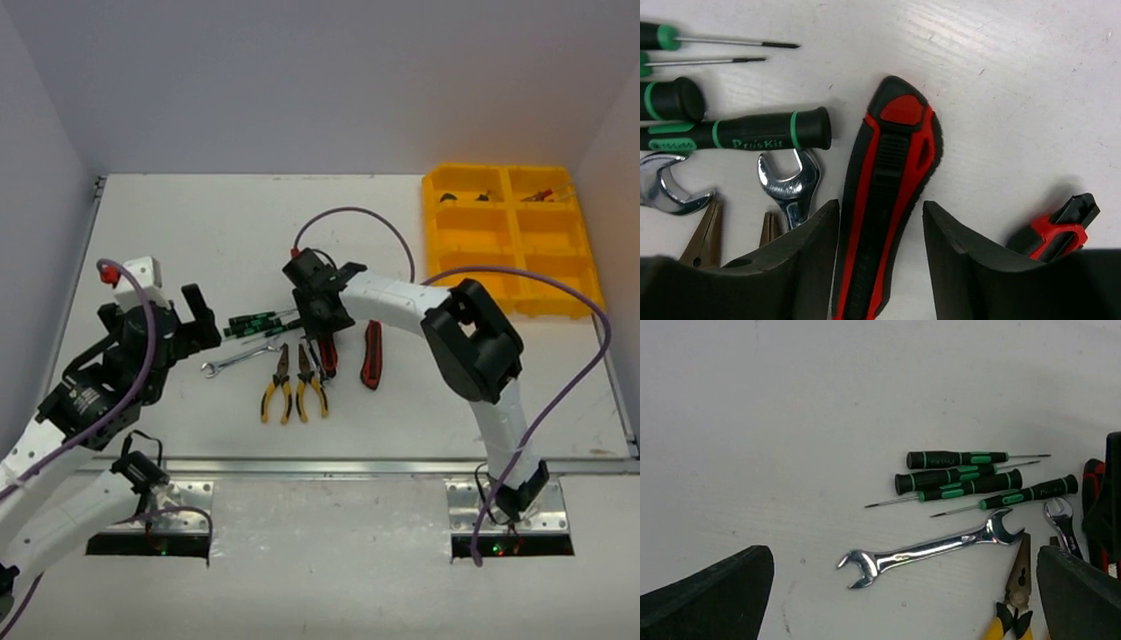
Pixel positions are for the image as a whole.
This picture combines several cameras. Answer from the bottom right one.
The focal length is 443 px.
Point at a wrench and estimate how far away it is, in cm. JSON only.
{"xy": [923, 550], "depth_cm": 38.4}
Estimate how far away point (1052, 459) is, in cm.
43.8
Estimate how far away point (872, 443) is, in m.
0.404
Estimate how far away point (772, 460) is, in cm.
38.1
